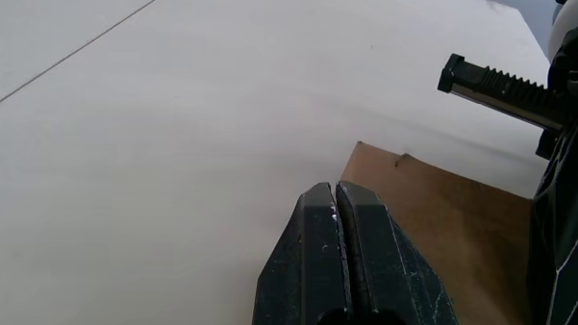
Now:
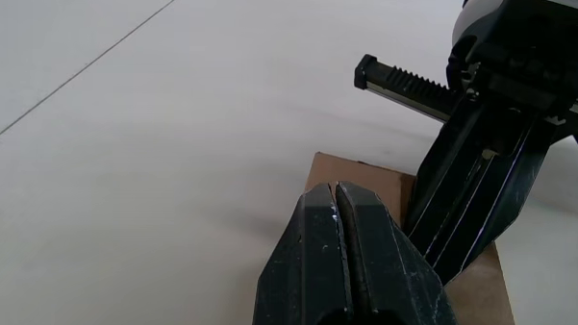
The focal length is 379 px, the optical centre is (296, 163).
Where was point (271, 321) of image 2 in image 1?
on the gripper
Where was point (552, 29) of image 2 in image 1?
out of view
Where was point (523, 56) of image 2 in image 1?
out of view
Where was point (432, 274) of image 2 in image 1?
on the gripper
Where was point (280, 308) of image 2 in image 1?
on the gripper
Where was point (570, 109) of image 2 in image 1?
out of view
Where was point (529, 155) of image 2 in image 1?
out of view
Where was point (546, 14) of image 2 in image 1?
out of view
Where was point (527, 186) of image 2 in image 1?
out of view
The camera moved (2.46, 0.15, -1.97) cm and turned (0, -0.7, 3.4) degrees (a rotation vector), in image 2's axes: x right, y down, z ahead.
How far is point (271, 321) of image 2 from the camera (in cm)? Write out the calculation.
Match in image 1: it moves with the camera, so can't triangulate
Estimated depth: about 5.8 cm
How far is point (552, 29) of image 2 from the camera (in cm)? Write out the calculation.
Match in image 1: out of view, so can't triangulate
Estimated depth: about 11.0 cm
